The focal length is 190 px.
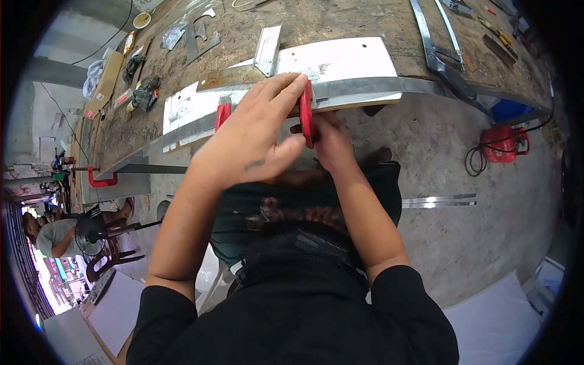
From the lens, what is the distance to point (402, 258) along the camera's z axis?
0.284 meters

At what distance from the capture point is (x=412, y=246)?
937 mm

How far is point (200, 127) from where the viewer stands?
0.917 feet

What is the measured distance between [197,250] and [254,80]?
0.267 m

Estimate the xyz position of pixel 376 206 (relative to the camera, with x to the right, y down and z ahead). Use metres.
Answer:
(0.153, 0.038, 0.307)

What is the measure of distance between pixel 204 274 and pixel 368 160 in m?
1.047

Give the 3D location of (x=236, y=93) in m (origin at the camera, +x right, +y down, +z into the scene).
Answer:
(-0.088, -0.148, 0.270)

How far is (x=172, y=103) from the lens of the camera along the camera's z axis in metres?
0.305

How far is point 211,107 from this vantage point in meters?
0.280

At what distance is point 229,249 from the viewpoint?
0.468m

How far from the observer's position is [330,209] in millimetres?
443

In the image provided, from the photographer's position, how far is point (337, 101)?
0.770 feet

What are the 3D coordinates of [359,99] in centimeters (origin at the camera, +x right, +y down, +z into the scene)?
(9.5, -11.8, 22.7)

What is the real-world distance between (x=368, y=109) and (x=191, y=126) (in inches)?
38.42

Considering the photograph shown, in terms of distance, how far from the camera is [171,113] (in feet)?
0.995
